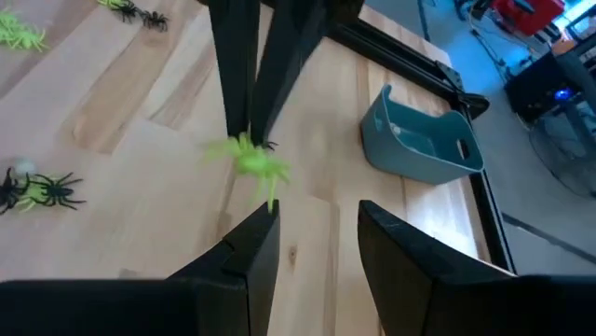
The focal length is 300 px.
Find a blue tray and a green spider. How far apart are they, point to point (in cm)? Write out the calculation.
Blue tray: at (419, 134), depth ≈ 45.0 cm
Green spider: at (255, 163), depth ≈ 9.9 cm
Offset across the image ≈ 20.2 cm
Depth offset = 45.0 - 9.9 = 35.1 cm
Distance = √(offset across the image² + depth offset²) = √(20.2² + 35.1²) = 40.5 cm
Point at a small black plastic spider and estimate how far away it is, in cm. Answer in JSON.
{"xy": [57, 194], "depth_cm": 21.3}
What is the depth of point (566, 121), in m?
3.203
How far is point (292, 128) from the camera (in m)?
0.353
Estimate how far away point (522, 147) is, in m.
2.683
